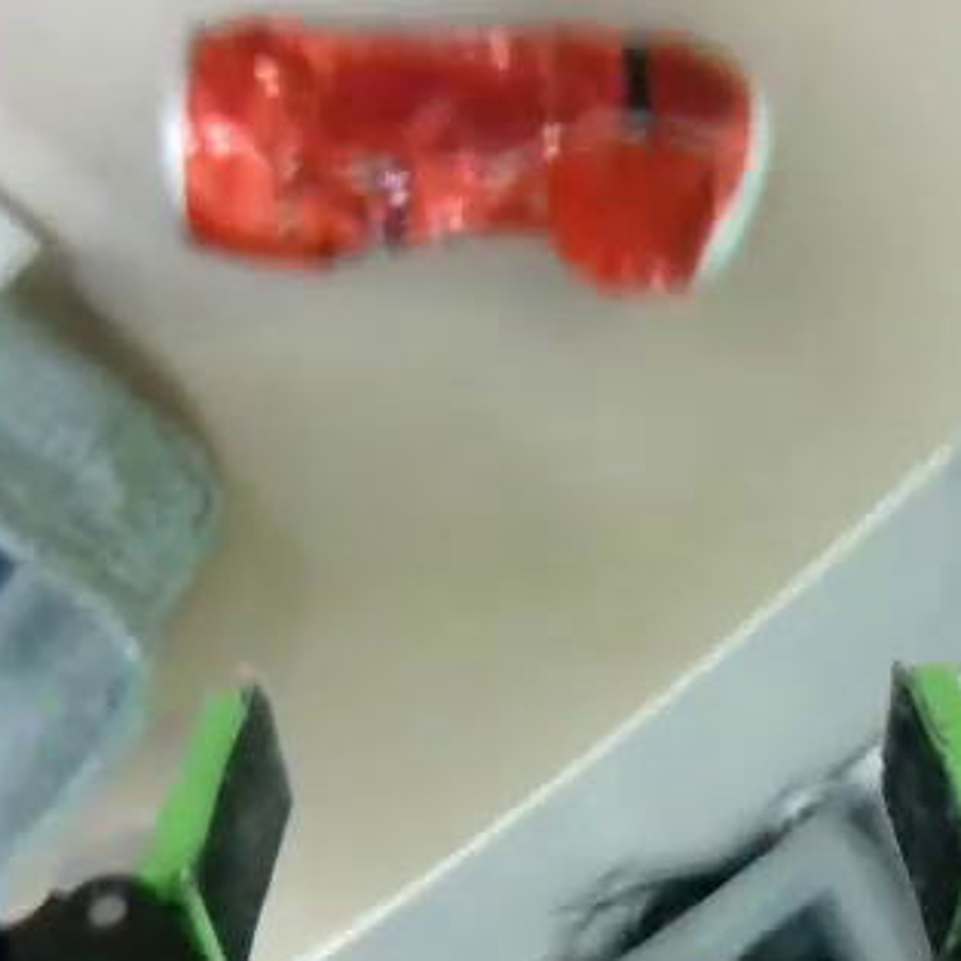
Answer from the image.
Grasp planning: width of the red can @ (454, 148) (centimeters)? 4.6 centimeters
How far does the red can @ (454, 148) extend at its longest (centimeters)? 12.1 centimeters
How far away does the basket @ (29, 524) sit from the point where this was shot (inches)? 8.2 inches
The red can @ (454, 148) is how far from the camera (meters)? 0.227 meters
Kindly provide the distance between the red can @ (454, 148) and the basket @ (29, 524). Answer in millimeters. 117 millimeters
